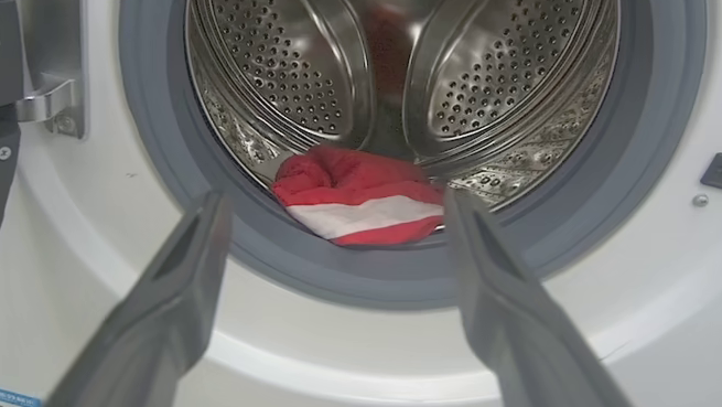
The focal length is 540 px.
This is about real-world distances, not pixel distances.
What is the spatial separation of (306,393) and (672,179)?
30.8 centimetres

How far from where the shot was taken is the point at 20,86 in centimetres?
28.6

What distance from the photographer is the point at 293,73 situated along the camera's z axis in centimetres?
72.7

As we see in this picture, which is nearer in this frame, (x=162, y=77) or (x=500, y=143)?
(x=162, y=77)

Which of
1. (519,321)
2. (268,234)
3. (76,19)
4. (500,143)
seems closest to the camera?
(519,321)

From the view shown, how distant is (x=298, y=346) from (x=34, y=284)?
0.20 m

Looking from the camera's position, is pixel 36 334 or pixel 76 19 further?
pixel 36 334

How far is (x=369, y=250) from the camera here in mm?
445

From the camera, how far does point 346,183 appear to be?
1.628 ft

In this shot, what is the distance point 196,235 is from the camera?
0.10 m

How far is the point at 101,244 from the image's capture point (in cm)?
39.3

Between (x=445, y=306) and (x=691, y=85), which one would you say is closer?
(x=691, y=85)

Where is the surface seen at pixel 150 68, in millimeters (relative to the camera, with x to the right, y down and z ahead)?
(-129, -82, 325)

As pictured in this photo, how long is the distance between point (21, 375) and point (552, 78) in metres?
0.68

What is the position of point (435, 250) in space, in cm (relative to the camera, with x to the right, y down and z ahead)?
(5.9, 3.7, 43.5)

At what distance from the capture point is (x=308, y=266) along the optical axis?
0.40 m

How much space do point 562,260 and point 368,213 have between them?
0.515ft

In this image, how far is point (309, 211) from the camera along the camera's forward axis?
1.478ft

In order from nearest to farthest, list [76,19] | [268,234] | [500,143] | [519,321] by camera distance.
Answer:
1. [519,321]
2. [76,19]
3. [268,234]
4. [500,143]

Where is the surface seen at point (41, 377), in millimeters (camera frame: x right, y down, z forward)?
(-269, 147, 454)

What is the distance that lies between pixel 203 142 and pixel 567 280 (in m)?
0.28

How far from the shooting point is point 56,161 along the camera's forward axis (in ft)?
1.19

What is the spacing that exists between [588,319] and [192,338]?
1.244ft
